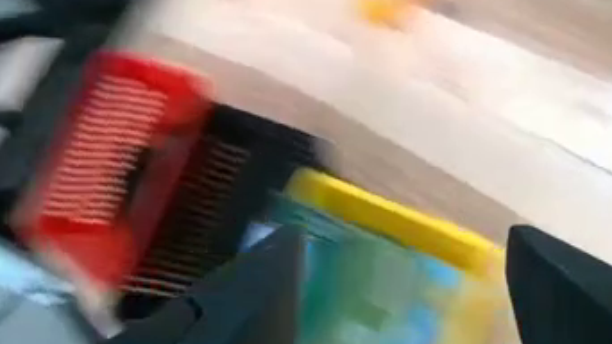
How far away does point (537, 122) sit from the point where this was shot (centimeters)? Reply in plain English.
From the viewpoint of this photo, point (537, 122) is 32.1 cm away.
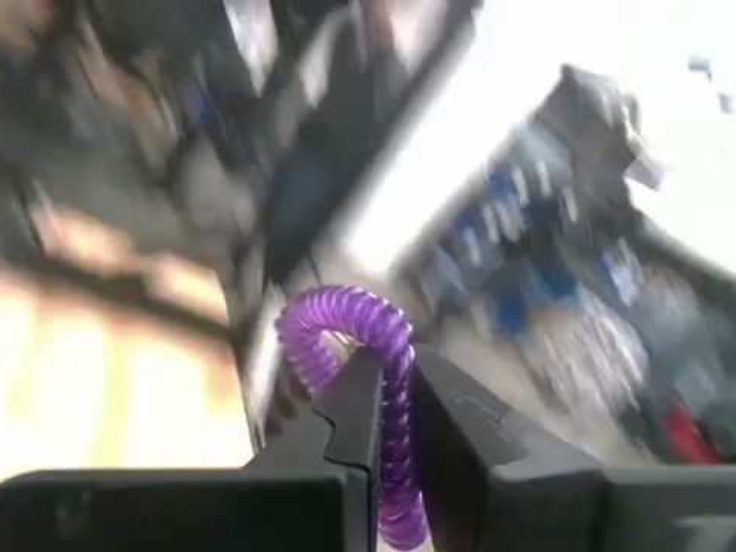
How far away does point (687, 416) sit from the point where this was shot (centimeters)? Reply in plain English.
From the viewpoint of this photo, point (687, 416) is 285.7 cm away.
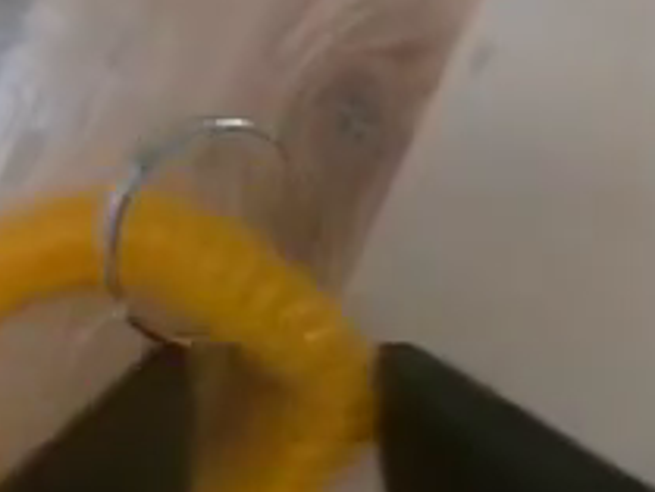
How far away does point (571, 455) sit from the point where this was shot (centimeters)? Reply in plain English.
From the viewpoint of this photo, point (571, 455) is 8.2 cm away.
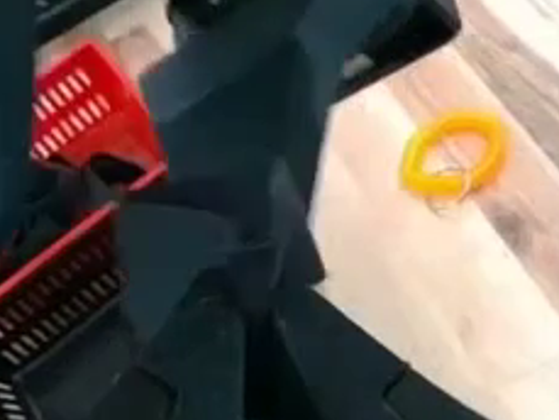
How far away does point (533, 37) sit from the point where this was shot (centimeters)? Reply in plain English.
From the viewpoint of this photo, point (533, 37) is 45.6 cm away.
